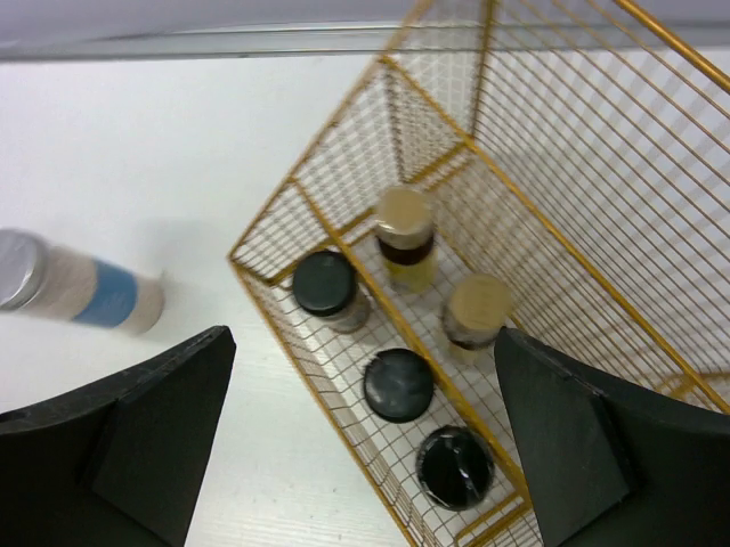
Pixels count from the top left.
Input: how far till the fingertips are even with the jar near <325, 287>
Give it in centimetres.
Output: 8.6 centimetres
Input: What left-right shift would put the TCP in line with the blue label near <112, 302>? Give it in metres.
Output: 0.209 metres left
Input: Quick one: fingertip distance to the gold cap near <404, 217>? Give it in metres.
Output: 0.093 metres
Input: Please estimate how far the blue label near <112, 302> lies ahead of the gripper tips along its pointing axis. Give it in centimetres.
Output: 14.2 centimetres
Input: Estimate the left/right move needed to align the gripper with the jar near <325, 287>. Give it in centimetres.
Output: 2.2 centimetres left
